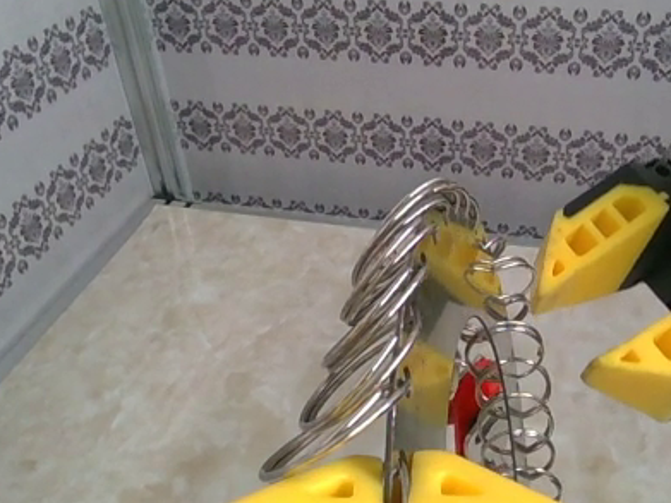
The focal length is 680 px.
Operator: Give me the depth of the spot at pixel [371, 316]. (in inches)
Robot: 3.7in
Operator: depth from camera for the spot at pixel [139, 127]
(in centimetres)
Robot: 86.9cm
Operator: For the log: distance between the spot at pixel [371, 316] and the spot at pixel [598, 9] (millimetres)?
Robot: 646mm
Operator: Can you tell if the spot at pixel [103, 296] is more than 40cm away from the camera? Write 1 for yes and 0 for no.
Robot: 1
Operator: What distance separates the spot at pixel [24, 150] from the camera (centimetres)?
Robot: 69.7cm
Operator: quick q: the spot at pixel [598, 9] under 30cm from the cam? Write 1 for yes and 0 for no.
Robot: 0
